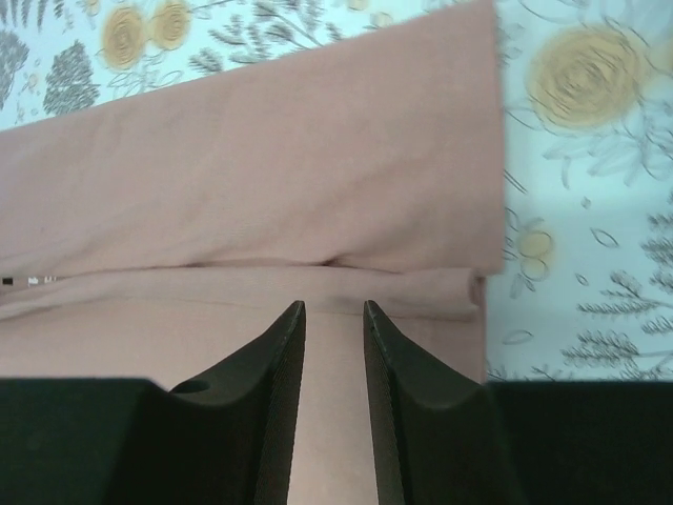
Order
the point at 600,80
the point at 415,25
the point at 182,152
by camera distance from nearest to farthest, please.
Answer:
the point at 600,80, the point at 415,25, the point at 182,152

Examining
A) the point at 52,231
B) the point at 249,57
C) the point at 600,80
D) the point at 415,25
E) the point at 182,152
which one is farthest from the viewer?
the point at 52,231

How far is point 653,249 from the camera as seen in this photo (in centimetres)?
14.8

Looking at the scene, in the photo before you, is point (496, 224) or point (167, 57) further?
point (167, 57)

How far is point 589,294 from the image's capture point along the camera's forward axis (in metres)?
0.158

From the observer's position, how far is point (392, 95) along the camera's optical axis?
187 millimetres

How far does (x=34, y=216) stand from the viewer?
30.6 centimetres

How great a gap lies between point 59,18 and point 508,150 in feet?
1.029

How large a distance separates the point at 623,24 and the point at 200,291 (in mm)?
231

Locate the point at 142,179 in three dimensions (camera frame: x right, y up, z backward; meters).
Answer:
(-0.122, 0.049, -0.257)

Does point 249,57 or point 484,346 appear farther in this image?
point 249,57

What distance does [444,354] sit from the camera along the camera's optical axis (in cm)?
18.1

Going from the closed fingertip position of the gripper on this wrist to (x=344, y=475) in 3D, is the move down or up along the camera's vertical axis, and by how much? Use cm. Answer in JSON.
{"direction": "down", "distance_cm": 9.0}

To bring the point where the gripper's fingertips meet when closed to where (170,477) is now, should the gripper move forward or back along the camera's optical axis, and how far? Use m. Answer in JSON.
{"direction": "back", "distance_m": 0.109}

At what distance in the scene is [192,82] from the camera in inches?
9.32

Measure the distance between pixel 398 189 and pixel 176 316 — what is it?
155 millimetres

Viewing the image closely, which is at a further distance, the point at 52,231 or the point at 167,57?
the point at 52,231

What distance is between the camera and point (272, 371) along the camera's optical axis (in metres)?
0.084

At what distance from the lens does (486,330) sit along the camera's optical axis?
0.174 meters

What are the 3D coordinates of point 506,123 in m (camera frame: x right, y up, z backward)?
(0.069, 0.054, -0.167)

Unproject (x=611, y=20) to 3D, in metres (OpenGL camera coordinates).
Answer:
(0.101, 0.087, -0.151)

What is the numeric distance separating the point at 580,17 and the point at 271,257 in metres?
0.169

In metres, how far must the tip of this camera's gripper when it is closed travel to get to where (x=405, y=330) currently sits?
0.053

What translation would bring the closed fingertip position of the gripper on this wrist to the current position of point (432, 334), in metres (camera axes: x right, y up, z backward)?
(0.044, -0.015, -0.034)

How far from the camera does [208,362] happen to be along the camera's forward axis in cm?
24.0

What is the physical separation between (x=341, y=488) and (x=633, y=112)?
0.684ft

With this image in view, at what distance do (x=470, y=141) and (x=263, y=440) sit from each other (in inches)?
5.85
